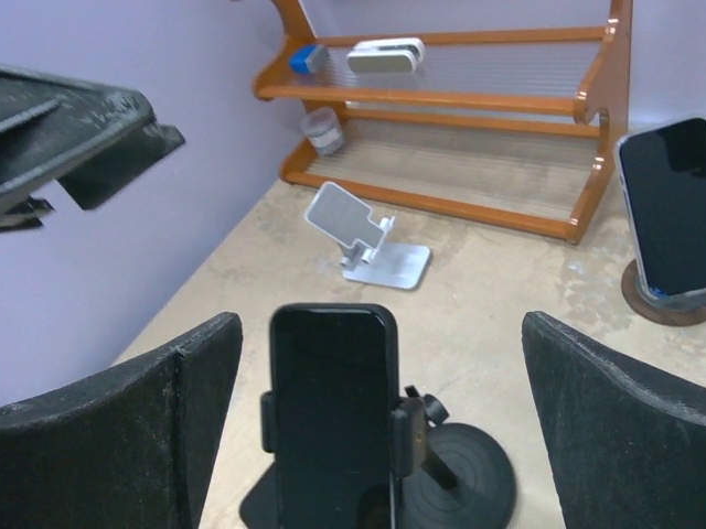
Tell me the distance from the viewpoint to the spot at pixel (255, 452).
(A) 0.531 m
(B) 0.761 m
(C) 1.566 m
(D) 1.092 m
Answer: A
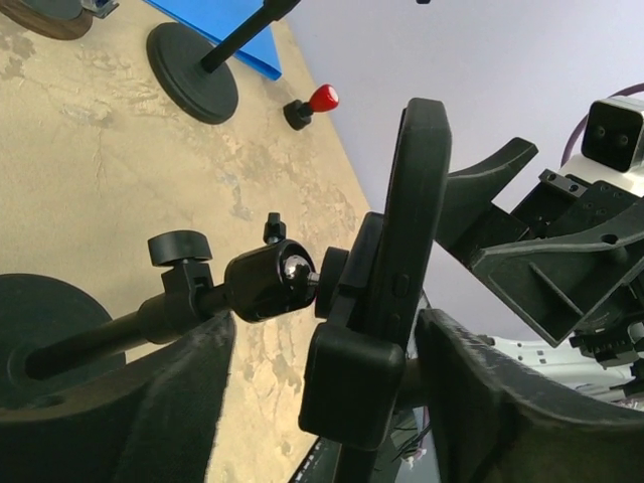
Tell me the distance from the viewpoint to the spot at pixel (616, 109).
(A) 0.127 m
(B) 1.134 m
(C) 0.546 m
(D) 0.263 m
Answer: D
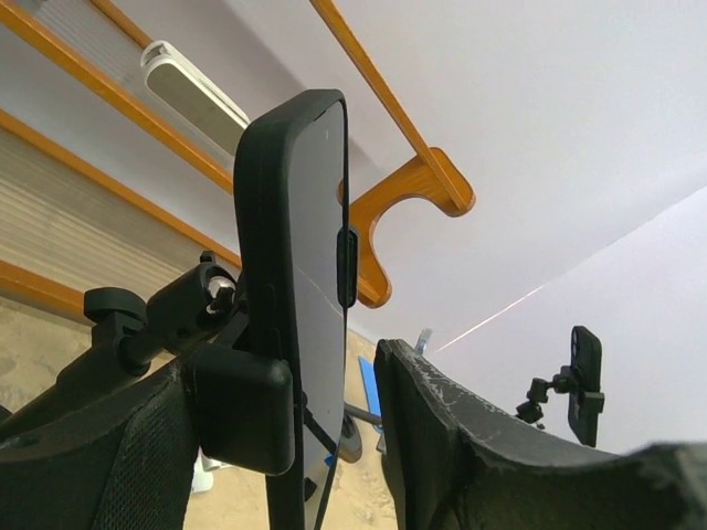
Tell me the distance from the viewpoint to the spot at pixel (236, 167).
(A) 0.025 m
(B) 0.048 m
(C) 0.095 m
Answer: C
